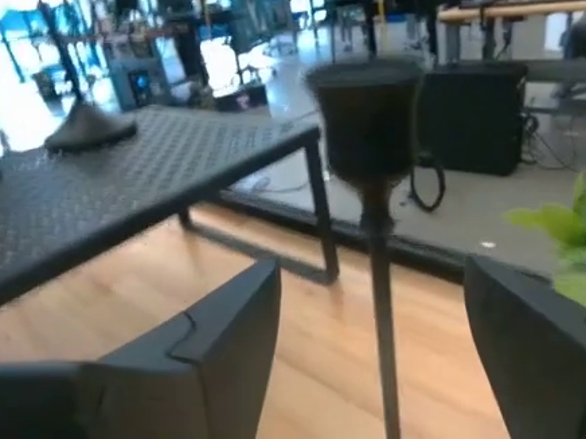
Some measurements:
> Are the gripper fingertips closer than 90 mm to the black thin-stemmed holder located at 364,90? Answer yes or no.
Yes
